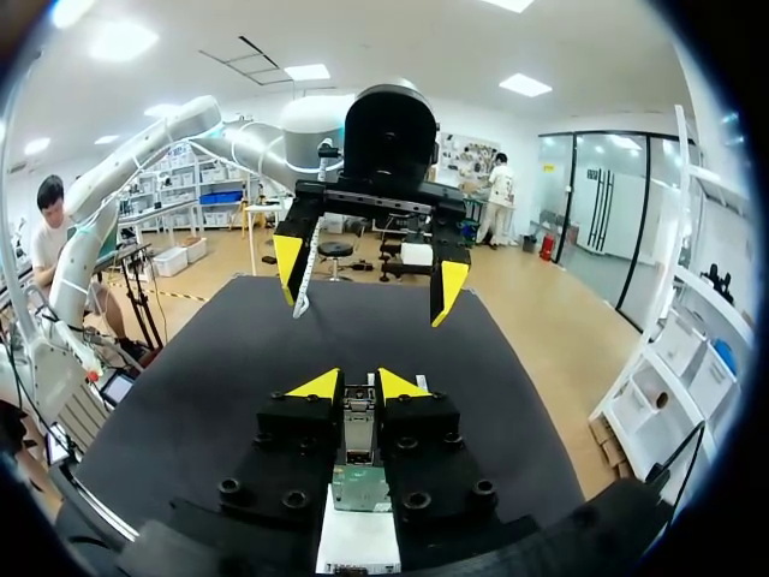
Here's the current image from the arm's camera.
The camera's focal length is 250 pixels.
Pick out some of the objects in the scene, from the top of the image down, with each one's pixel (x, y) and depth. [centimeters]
- black trash can: [529, 242], 379.4 cm
- red fire extinguisher: [548, 243], 350.4 cm
- black round stool: [334, 250], 189.8 cm
- white plastic bin: [196, 251], 257.1 cm
- white plastic bin: [171, 262], 216.1 cm

